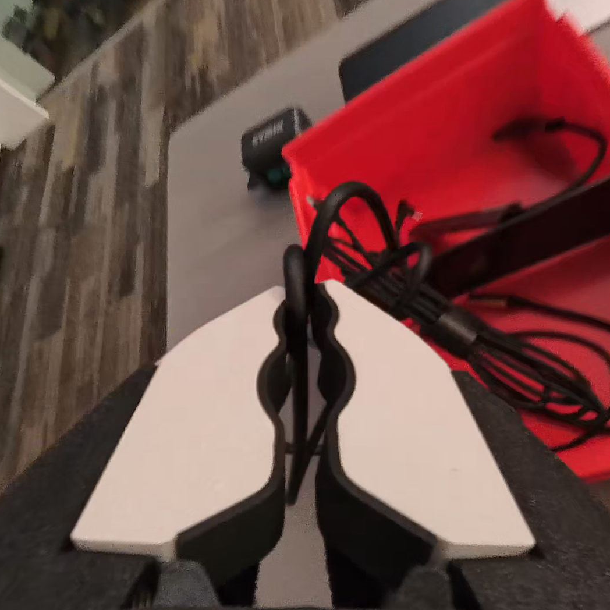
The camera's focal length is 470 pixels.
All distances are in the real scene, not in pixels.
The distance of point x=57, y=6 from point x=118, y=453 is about 430.9 cm.
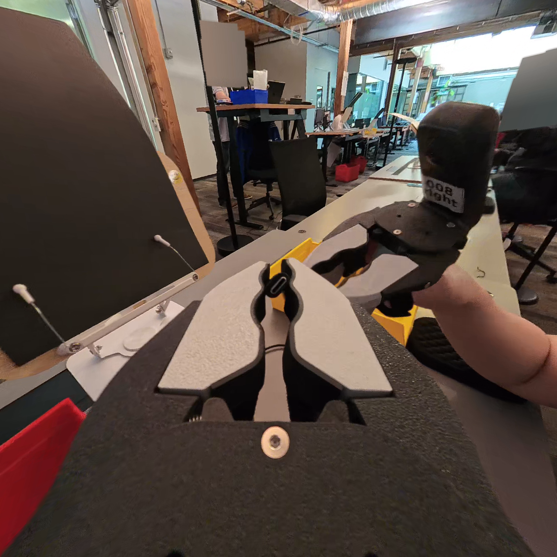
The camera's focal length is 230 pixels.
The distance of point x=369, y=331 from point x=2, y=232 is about 39.8 cm.
